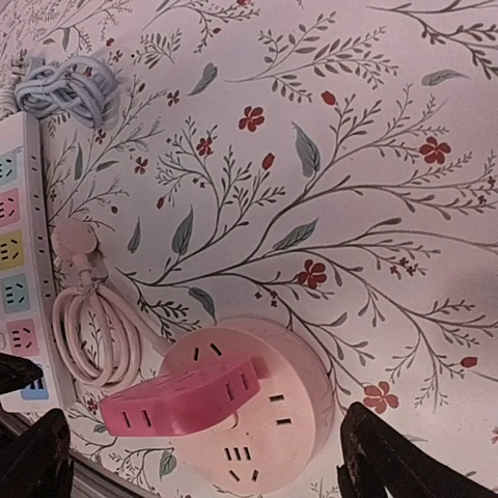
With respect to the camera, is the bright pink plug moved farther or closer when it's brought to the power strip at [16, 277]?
farther
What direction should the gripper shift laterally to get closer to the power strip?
left
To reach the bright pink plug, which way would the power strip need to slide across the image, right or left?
right
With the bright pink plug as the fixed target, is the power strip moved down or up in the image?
down
